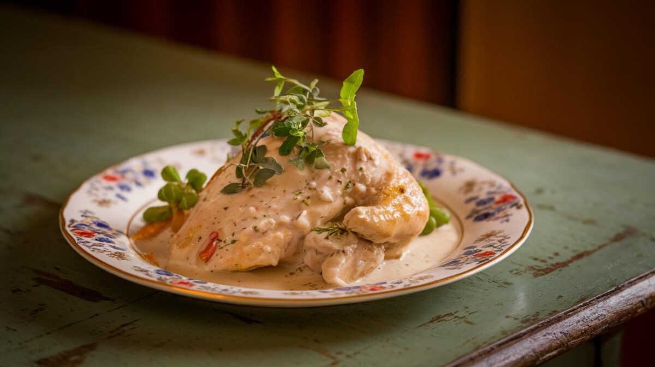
depth reading for the herb sprig seen at column 291, row 128 - 0.568 m
how much farther the surface at column 42, row 203 is than the surface at column 94, row 307 - 0.154 m
Euclidean distance the cooked chicken piece seen at column 305, row 209 to the herb sprig seen at column 291, row 128 - 0.041 m
the cooked chicken piece seen at column 305, row 209 camera range - 0.562 m
sensor-to-surface at column 617, row 220 distance - 0.666 m
the surface at column 654, row 198 distance from lens - 0.708 m
